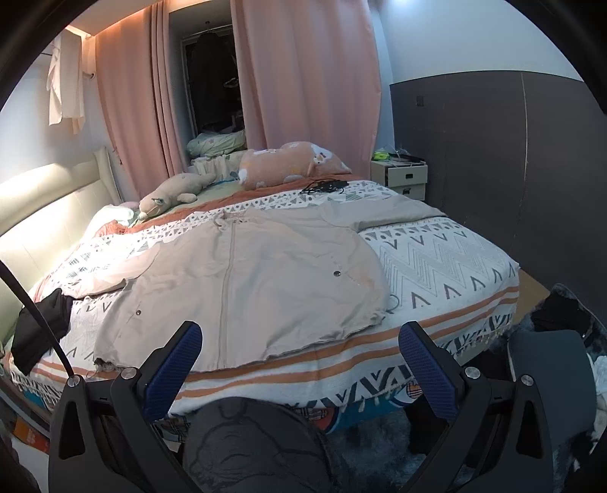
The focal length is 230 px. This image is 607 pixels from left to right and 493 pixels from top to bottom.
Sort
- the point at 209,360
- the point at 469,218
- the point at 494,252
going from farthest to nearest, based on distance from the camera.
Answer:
the point at 469,218 > the point at 494,252 > the point at 209,360

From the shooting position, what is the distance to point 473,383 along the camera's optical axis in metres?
0.057

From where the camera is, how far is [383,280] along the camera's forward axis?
409 millimetres

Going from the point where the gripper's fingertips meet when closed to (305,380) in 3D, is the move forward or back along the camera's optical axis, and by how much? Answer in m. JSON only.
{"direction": "forward", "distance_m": 0.191}

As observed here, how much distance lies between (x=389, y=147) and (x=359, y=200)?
139.5 centimetres

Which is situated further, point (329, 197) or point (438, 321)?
point (329, 197)

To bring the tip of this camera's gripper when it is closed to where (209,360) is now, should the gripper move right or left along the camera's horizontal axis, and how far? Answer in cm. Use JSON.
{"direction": "left", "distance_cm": 14.5}

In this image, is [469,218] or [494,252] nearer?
[494,252]

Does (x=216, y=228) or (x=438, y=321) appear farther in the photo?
(x=216, y=228)

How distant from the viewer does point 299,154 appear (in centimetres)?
126.4

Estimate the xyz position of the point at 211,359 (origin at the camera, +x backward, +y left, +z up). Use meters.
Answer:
(-0.319, 0.140, -0.161)

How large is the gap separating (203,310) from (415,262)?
44.6 cm

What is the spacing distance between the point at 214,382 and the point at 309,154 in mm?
1255

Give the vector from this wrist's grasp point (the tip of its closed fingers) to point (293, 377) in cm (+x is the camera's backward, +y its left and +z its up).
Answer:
(-18.9, 1.4, -14.7)

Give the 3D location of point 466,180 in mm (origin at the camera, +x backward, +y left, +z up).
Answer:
(-1343, -1192, 546)

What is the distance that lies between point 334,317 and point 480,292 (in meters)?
0.329

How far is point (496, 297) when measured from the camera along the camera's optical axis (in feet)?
1.350

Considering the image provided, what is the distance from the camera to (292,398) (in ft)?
1.016

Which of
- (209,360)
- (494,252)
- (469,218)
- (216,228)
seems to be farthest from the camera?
(469,218)

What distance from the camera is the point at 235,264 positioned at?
539mm

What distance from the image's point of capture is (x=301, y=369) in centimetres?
32.6

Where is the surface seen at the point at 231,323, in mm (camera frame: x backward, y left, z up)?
(-378, 121, -116)

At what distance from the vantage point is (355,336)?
0.347 meters

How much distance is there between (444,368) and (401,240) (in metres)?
0.537

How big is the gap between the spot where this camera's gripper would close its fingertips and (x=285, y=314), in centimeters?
26.4

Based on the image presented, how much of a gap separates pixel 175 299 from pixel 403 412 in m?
0.720

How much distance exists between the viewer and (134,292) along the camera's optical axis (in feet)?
1.618
